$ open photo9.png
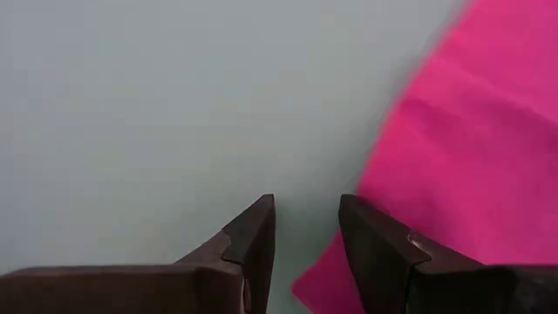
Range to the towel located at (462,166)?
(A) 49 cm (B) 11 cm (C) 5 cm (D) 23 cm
B
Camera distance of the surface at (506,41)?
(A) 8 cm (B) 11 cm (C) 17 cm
B
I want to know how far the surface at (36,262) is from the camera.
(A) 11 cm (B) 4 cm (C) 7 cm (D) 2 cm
A
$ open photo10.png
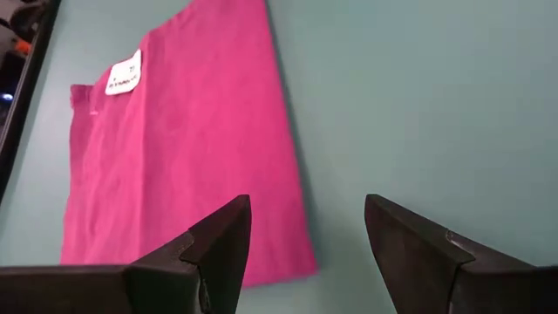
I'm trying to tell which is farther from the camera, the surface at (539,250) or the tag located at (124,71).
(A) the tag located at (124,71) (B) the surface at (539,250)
A
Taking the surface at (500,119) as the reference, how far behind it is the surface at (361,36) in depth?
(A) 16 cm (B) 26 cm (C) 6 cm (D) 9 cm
C
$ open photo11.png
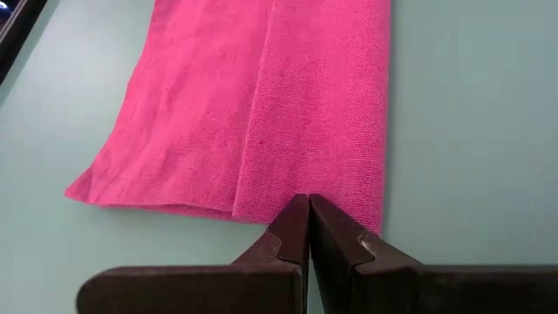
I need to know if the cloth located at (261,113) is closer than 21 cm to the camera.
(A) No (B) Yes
B
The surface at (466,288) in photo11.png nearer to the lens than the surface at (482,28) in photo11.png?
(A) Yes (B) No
A
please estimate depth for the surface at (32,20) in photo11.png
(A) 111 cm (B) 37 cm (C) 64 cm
B
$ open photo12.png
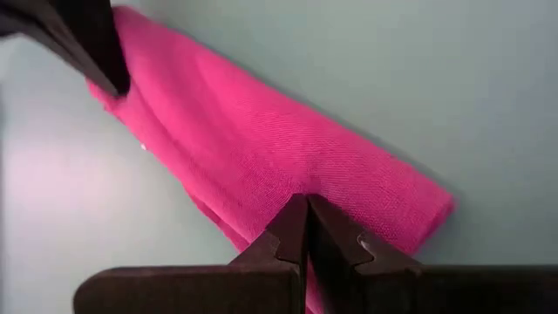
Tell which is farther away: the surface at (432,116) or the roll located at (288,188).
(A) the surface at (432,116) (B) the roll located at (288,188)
B
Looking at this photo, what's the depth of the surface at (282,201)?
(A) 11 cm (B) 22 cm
A
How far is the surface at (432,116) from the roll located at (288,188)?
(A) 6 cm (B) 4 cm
A
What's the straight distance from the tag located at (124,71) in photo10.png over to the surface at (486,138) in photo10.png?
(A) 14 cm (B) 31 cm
B
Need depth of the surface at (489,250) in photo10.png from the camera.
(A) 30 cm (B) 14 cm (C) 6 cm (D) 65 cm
C
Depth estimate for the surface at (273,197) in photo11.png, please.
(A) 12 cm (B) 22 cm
A
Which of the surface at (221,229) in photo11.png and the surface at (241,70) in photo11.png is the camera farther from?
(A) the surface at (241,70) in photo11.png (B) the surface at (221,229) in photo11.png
A
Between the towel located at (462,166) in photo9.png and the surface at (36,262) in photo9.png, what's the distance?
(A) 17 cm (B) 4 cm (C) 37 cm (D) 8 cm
A
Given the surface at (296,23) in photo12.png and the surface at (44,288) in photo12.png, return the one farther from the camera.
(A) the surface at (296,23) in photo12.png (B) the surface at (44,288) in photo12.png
B
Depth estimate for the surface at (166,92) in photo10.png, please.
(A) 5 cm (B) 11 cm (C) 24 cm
C
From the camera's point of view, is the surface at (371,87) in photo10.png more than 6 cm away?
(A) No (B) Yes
B
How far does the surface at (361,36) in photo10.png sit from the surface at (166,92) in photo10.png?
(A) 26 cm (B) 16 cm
B
